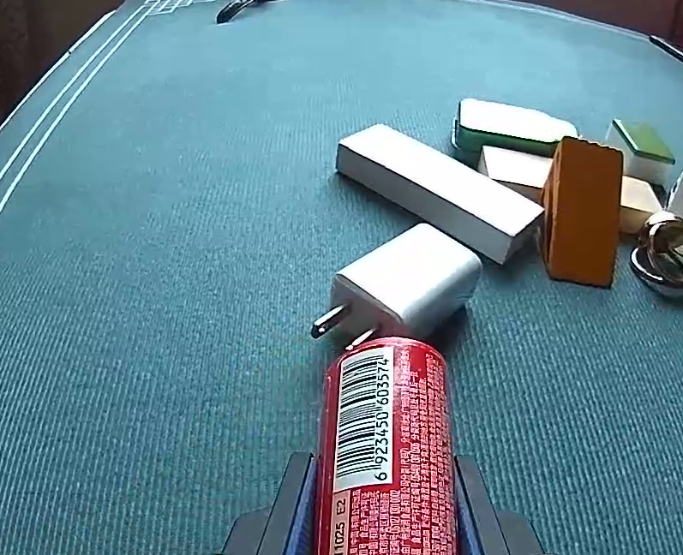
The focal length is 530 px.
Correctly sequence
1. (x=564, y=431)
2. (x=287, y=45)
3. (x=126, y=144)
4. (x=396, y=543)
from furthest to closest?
(x=287, y=45) → (x=126, y=144) → (x=564, y=431) → (x=396, y=543)

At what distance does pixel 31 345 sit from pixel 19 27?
744 mm

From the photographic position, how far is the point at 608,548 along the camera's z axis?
0.121m

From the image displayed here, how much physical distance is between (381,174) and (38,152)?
195mm

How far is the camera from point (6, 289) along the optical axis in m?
0.183

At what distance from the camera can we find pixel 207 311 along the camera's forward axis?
179mm

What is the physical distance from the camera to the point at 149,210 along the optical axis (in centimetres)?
22.0

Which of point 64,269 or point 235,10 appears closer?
point 64,269

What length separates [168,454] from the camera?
0.139 m

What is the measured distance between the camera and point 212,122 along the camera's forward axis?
28.0 cm

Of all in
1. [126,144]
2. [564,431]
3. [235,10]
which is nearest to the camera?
[564,431]

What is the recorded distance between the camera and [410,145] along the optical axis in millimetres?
236

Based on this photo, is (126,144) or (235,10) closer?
(126,144)

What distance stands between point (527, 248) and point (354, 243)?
0.238 ft

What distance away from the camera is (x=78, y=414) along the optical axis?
0.480 feet

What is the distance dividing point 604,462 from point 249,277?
0.449 feet

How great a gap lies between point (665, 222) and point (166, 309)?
207 millimetres

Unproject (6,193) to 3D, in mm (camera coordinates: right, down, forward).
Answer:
(-173, -47, 232)

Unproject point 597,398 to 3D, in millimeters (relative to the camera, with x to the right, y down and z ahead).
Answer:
(85, 39, 159)

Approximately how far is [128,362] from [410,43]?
0.341 meters

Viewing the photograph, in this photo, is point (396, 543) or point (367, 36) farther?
point (367, 36)

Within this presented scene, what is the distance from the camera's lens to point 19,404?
147 mm

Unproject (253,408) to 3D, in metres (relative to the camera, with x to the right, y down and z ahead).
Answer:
(-0.026, 0.038, 0.152)
